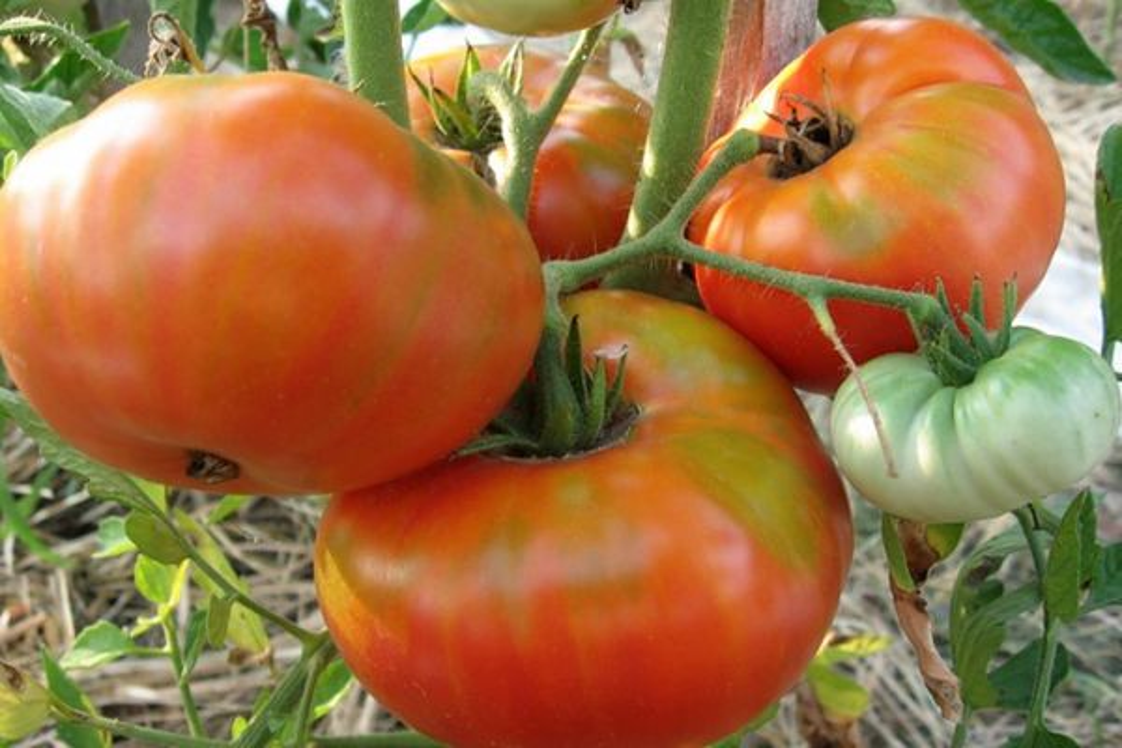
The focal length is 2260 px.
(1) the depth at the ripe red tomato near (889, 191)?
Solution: Approximately 56.9 centimeters.
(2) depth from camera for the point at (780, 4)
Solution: Approximately 66.6 centimeters.
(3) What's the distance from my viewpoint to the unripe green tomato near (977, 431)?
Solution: Approximately 52.2 centimeters.
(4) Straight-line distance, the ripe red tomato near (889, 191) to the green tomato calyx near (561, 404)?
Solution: Approximately 9.9 centimeters.
